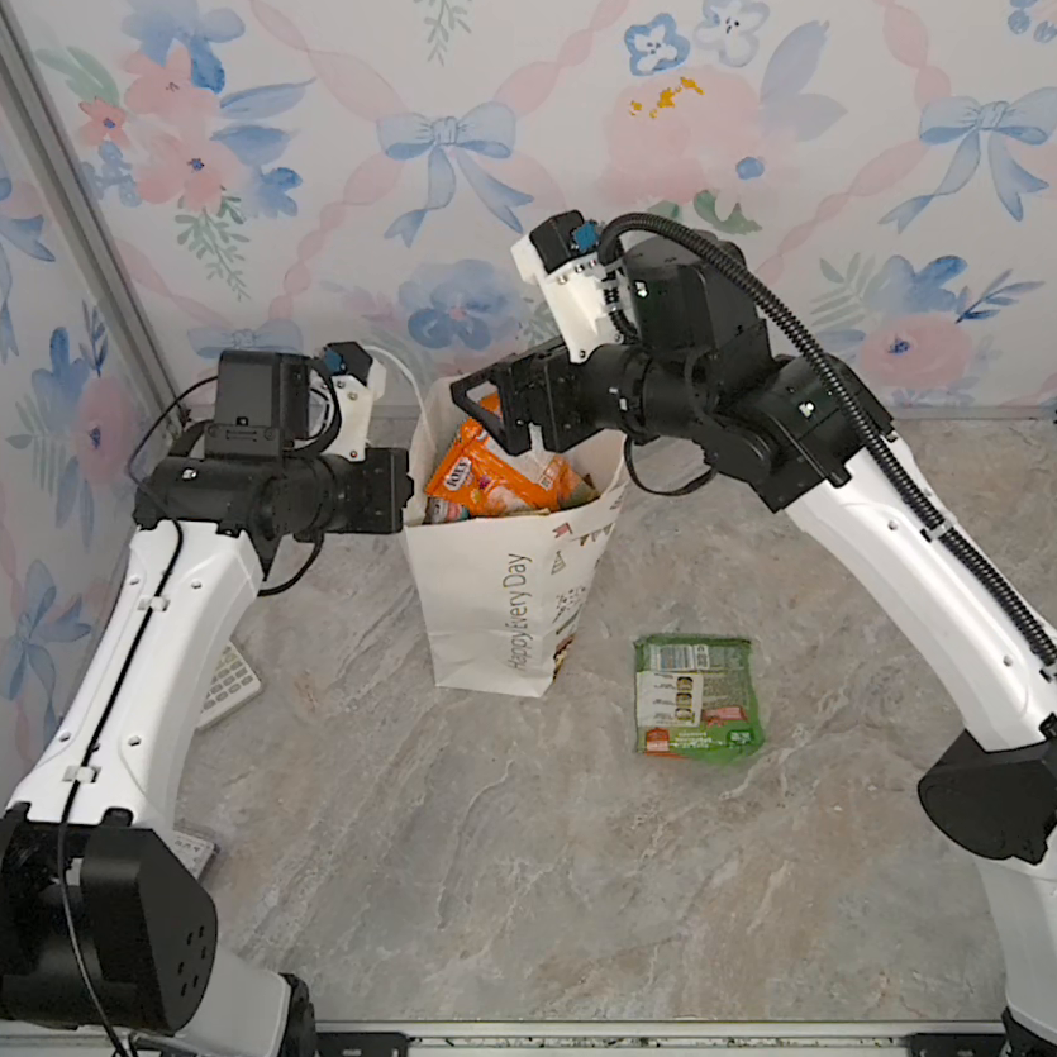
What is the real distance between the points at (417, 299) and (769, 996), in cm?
82.9
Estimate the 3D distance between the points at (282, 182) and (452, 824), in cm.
69.0
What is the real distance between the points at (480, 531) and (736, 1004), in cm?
45.4
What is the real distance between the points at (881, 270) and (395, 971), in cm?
90.1
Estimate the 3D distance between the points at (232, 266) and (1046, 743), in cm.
97.5
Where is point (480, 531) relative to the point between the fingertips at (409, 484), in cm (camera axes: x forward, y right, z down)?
-3.1, 6.5, 4.0
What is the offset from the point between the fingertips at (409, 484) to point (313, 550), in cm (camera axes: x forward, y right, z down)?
-11.1, -5.4, 5.3
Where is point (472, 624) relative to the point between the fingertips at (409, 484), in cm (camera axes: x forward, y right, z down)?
6.5, 4.8, 13.0
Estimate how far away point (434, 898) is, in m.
0.85
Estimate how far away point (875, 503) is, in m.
0.51
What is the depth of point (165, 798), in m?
0.46
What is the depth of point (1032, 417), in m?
1.26
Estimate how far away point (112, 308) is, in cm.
108.8
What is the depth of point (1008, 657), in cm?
50.1
